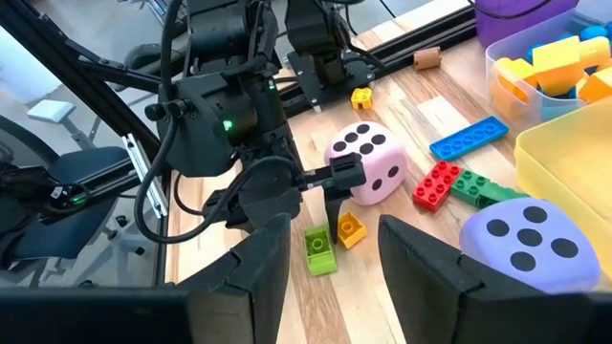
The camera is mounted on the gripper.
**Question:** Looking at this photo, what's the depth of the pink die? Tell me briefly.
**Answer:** About 14.9 inches from the camera.

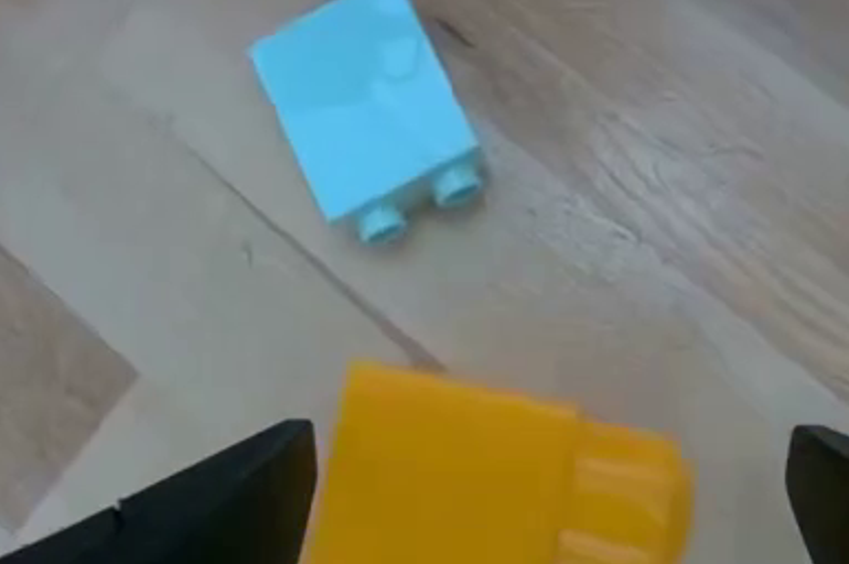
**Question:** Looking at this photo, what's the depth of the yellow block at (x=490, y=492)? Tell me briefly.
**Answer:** About 4.3 inches from the camera.

